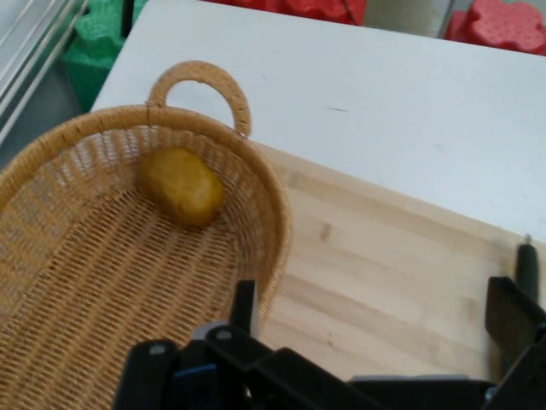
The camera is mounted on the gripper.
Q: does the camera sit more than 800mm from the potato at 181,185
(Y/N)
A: N
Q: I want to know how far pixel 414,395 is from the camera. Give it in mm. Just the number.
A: 106
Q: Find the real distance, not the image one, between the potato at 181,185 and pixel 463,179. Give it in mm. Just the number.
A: 326
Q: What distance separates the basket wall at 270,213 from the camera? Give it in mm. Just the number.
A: 481
